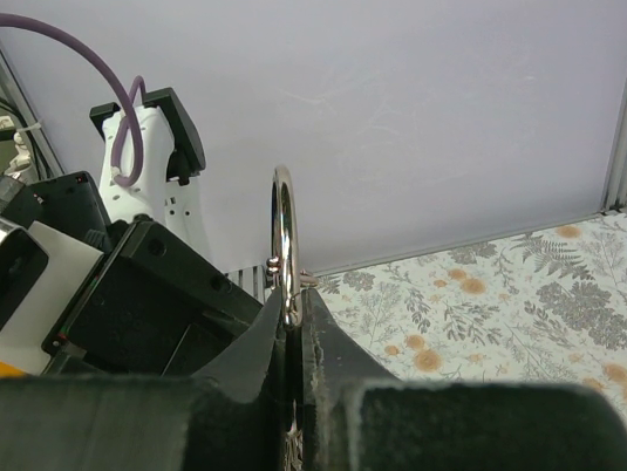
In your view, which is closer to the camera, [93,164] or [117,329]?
[117,329]

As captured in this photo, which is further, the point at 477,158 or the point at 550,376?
the point at 477,158

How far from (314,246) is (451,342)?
1.124ft

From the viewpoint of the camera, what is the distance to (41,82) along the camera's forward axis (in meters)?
0.699

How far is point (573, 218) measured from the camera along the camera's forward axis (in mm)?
930

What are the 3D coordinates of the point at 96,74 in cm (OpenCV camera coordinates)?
(-33.8, -25.2, 70.2)

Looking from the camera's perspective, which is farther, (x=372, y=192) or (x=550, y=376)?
(x=372, y=192)

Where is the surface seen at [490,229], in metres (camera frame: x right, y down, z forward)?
(0.365, -0.013, 0.958)

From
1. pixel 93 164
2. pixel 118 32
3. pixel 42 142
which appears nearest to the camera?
pixel 118 32

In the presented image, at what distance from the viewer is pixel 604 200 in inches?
37.34

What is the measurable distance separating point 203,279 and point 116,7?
2.065 ft

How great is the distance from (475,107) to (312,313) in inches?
31.14

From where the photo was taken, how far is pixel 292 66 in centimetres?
73.9

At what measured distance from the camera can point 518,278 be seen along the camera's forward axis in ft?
2.580

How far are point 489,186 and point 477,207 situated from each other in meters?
0.048

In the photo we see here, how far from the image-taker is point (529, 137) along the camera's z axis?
855 mm

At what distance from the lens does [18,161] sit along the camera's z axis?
732 mm

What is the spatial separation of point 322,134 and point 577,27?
1.471ft

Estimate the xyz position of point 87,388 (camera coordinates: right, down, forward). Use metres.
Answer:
(-0.017, 0.011, 0.034)

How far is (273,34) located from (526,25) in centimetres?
40.9

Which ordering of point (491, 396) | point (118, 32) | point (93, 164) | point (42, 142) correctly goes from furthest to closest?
1. point (93, 164)
2. point (42, 142)
3. point (118, 32)
4. point (491, 396)

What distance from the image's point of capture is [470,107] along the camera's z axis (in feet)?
2.661

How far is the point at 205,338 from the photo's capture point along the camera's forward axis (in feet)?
0.686
